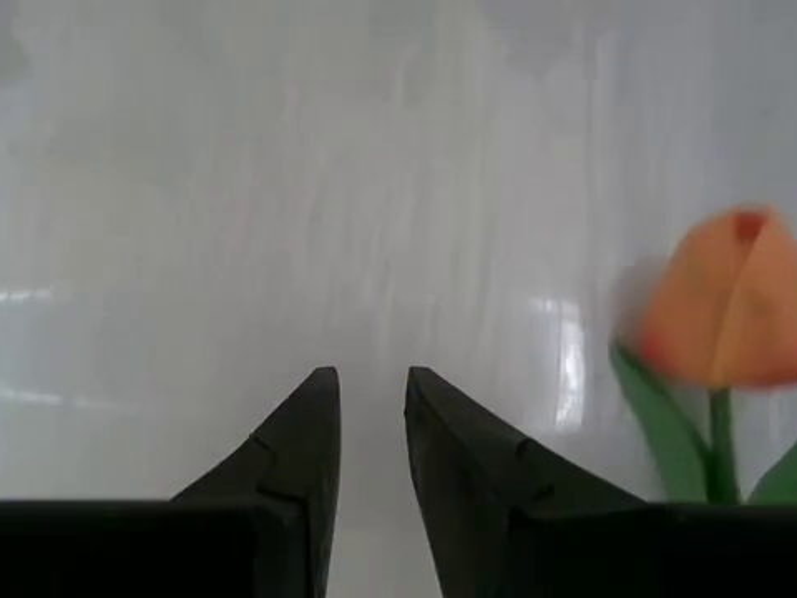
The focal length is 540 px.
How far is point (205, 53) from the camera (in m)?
0.203
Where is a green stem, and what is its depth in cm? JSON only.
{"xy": [723, 454], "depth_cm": 13.5}
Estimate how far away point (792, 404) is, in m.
0.139
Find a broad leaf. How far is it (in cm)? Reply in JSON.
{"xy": [674, 442], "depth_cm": 14.1}
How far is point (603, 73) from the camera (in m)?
0.169
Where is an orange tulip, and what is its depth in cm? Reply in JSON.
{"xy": [726, 324], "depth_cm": 11.7}
